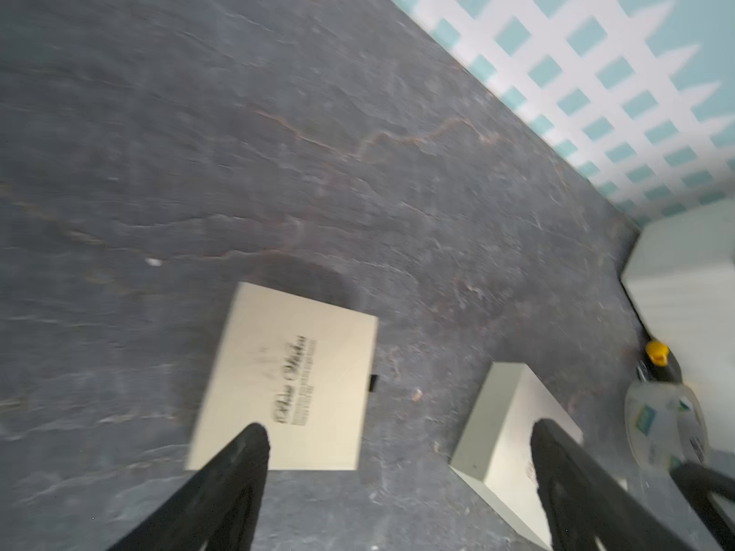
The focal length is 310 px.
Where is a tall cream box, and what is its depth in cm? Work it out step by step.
Position in the image: (295, 352)
Edge pixels: (211, 374), (365, 412)
Size in pixels = sqrt((365 - 211)**2 + (412 - 374)**2) = 159 px
Physical size ~ 8.1 cm
Distance = focal length * physical size / size in pixels = 310 * 8.1 / 159 = 15.8 cm
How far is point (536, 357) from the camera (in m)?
0.319
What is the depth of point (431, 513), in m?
0.223
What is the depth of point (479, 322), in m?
0.287
